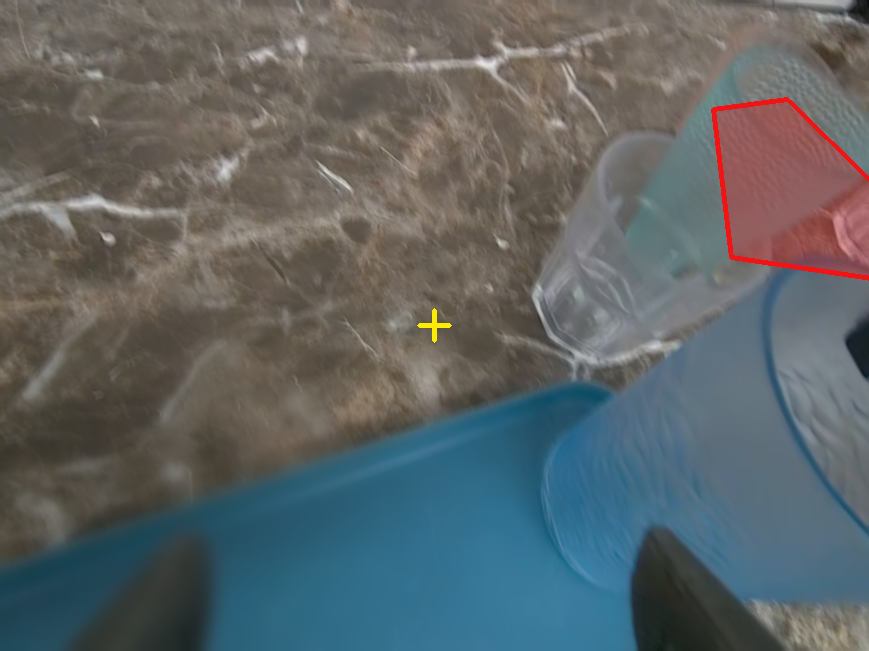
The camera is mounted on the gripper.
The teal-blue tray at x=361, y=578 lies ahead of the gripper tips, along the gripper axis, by 0.079 metres.
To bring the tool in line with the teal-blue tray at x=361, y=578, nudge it left.
